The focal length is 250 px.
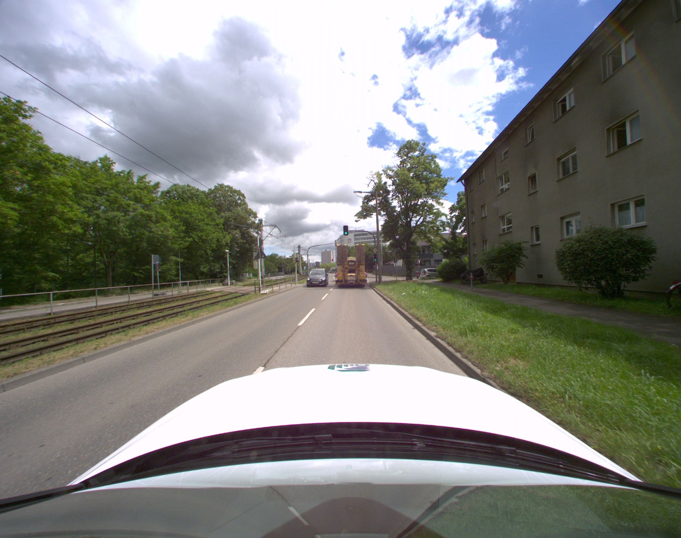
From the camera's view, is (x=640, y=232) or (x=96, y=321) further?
(x=96, y=321)

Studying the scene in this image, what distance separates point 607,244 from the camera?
7.38 metres

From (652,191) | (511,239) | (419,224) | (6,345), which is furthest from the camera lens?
(419,224)

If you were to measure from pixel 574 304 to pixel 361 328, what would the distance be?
674 centimetres

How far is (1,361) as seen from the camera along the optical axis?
460cm

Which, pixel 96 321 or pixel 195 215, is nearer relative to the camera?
pixel 96 321

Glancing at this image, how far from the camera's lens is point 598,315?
613 centimetres

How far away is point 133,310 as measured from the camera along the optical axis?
1167cm

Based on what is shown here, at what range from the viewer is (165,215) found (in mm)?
26455

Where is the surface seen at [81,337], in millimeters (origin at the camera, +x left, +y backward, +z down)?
(7232, -6977, 1891)

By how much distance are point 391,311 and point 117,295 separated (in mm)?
25595

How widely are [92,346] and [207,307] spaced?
19.3 feet

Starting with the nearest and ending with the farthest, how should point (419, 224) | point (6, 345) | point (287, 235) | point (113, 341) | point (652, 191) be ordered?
point (113, 341), point (6, 345), point (652, 191), point (419, 224), point (287, 235)

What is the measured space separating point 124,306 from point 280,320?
11398 millimetres

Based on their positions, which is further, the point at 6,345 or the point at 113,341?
the point at 6,345

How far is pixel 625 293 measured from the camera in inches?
350

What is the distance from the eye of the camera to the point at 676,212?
24.2ft

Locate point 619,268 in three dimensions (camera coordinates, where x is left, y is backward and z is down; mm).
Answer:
(-7735, -7195, 15)

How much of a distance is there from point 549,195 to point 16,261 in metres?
32.4

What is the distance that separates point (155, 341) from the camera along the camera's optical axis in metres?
5.69

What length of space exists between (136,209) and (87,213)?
11.0ft

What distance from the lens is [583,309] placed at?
271 inches

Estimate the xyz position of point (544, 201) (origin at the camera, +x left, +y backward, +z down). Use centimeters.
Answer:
(-1013, -1298, -332)
